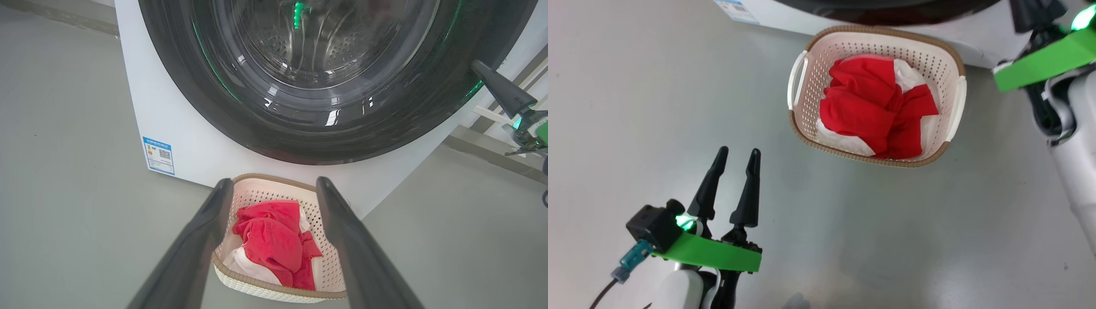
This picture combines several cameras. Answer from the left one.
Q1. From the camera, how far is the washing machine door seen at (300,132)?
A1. 37 cm.

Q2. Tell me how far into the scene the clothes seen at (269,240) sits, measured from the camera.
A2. 33 cm.

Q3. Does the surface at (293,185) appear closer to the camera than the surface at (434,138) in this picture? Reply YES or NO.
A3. NO.

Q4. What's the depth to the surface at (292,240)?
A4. 37 cm.

